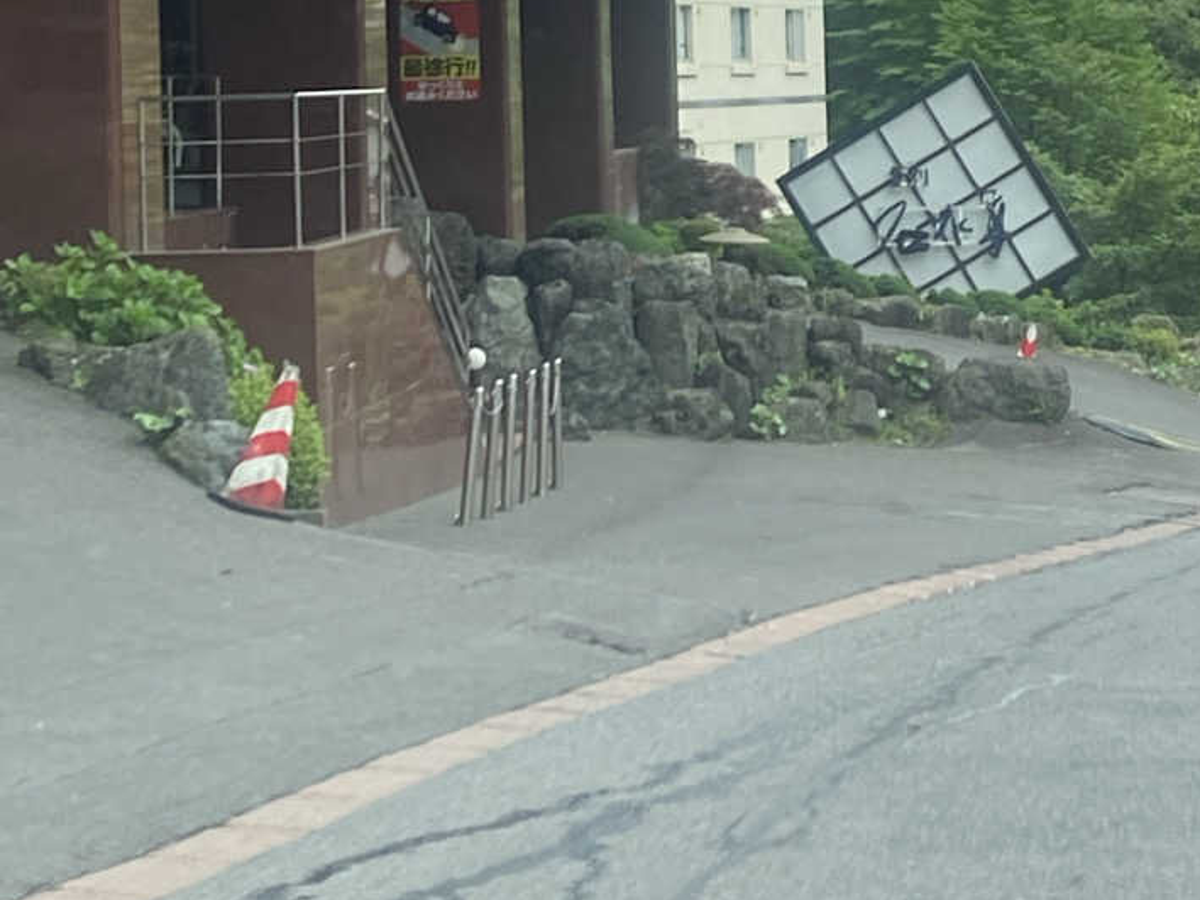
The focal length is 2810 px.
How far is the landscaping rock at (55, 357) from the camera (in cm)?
1303.1
